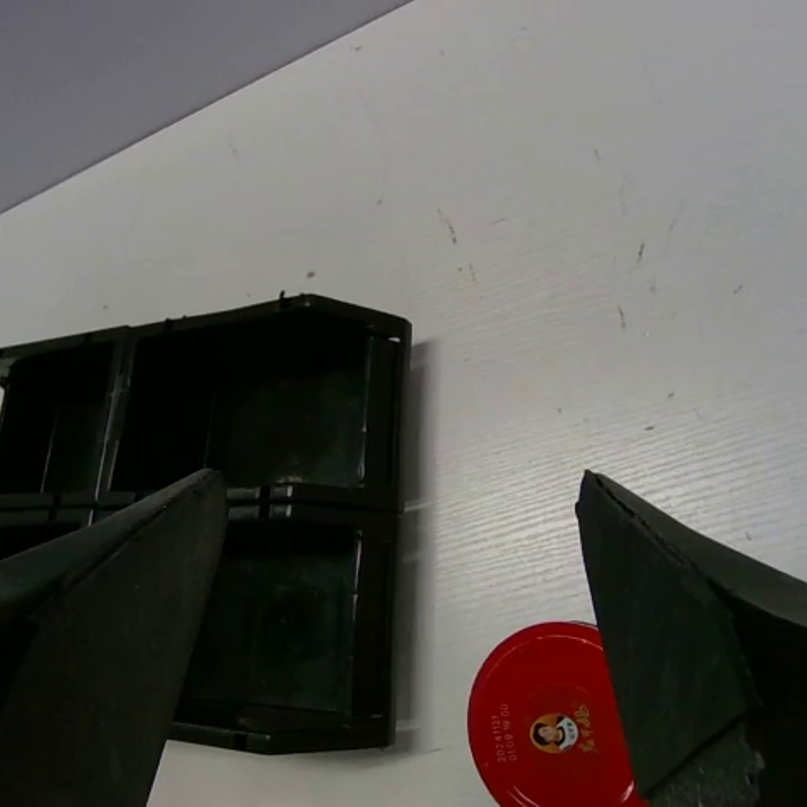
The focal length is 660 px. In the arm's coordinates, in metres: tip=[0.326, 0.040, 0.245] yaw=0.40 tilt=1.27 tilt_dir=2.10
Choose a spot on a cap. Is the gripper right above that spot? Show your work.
Cap: pixel (542, 722)
Where the gripper would land: (590, 585)
Error right in the picture ≈ 0.004 m
Error up in the picture ≈ -0.056 m
Picture right, in the arm's axes = (cos(yaw), sin(yaw)) = (cos(0.40), sin(0.40)) = (0.921, 0.389)
Picture up, in the arm's axes = (-sin(yaw), cos(yaw)) = (-0.389, 0.921)
Move = error right × picture right + error up × picture up = 0.004 × (0.921, 0.389) + (-0.056) × (-0.389, 0.921) = (0.025, -0.050) m
Goal = tip + move = (0.326, 0.040) + (0.025, -0.050) = (0.351, -0.010) m
Distance to move = √(0.025² + (-0.050)²) = 0.056 m
Lined up (within 0.02 m)? 0.056 ≥ 0.02, so no
